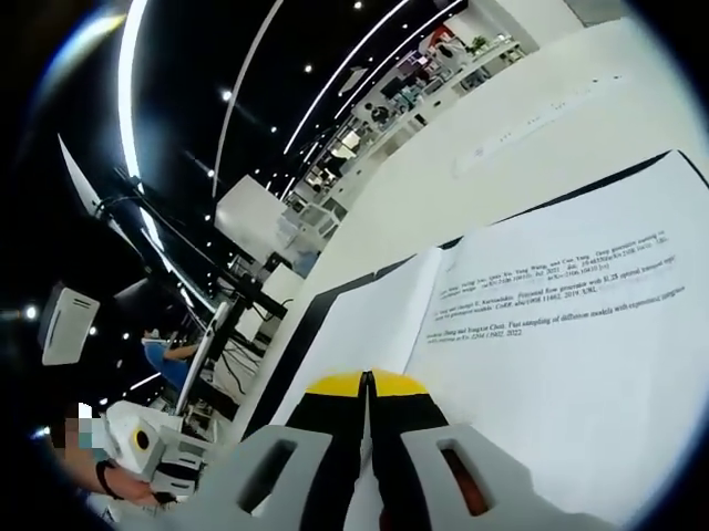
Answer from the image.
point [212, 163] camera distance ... 314.1 centimetres.
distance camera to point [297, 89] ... 342.2 centimetres.
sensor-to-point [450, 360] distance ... 10.6 centimetres.
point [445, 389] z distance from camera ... 9.6 centimetres.
